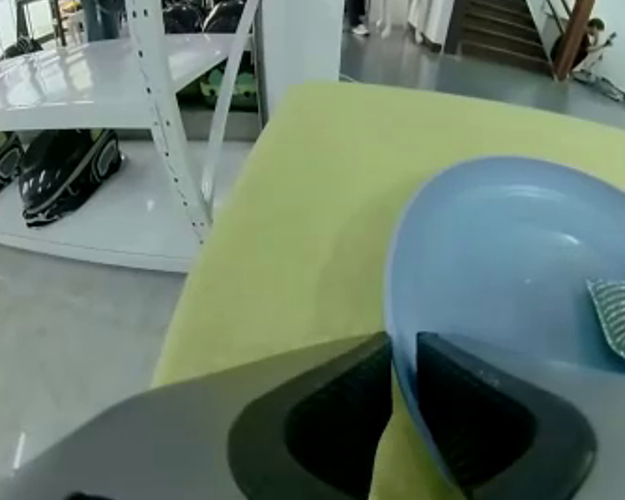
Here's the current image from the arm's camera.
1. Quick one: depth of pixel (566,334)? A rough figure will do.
5 inches
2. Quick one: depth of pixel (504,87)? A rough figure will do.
64 inches
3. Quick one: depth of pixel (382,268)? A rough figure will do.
6 inches
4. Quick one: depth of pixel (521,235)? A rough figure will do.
6 inches
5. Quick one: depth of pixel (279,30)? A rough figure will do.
27 inches
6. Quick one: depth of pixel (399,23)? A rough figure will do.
105 inches
